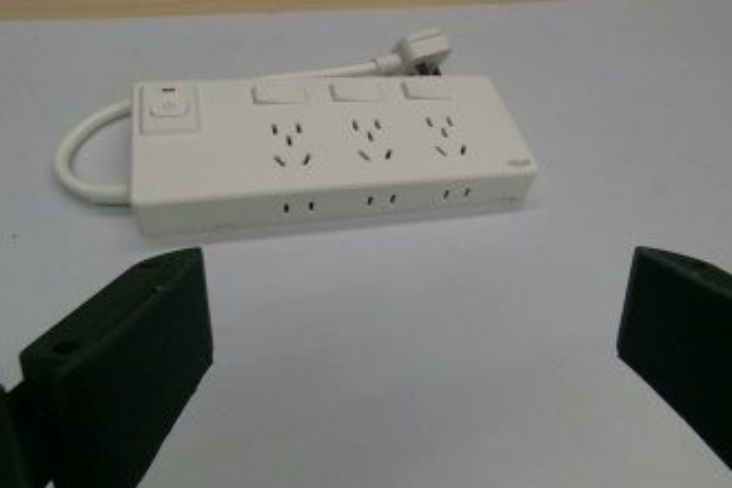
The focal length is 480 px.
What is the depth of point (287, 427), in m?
0.20
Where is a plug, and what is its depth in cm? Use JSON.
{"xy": [418, 52], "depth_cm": 30.0}
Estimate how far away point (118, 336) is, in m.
0.07
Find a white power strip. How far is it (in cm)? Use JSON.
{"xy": [329, 151], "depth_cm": 25.1}
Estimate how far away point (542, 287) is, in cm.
25.7
